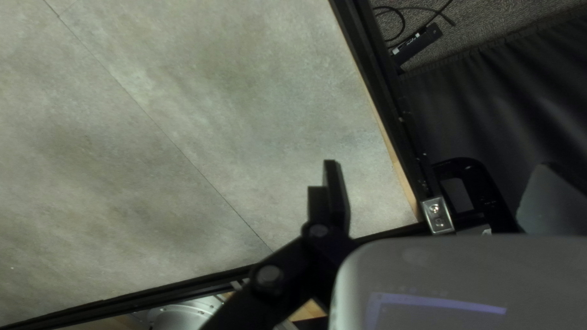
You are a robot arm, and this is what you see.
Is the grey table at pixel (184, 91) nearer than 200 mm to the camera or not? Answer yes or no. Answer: no
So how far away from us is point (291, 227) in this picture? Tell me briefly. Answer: From the lens, point (291, 227) is about 338 mm away.
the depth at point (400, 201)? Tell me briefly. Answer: The range from the camera to point (400, 201) is 299 mm.
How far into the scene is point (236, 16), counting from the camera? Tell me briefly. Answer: The distance between the lens and point (236, 16) is 210 mm.
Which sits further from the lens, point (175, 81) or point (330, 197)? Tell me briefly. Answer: Comparing point (330, 197) with point (175, 81), the object at greater depth is point (175, 81).
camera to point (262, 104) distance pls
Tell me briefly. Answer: Measured from the camera, point (262, 104) is 249 mm away.
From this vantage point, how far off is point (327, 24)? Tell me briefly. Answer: The depth of point (327, 24) is 207 mm.
